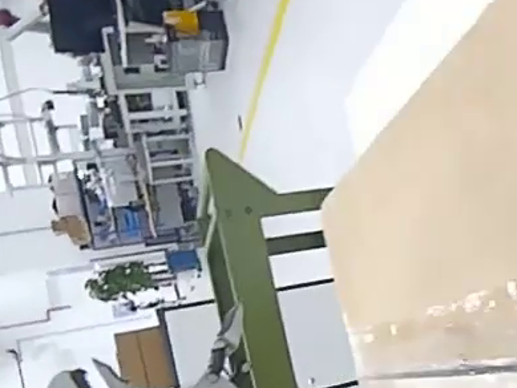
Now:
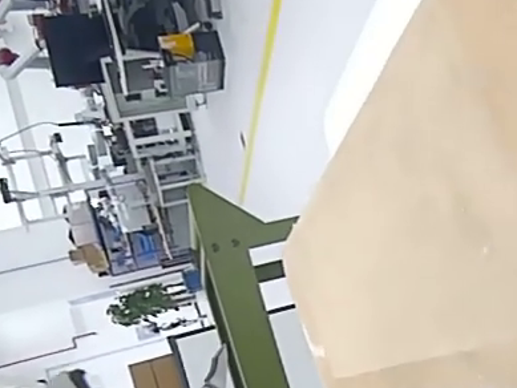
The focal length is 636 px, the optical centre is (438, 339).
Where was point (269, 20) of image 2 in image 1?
[276, 5]
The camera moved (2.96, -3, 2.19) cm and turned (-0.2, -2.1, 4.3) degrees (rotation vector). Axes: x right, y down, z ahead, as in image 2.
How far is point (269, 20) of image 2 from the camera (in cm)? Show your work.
Match in image 1: (276, 5)
Lens distortion: too large to triangulate
Estimated depth: about 321.8 cm
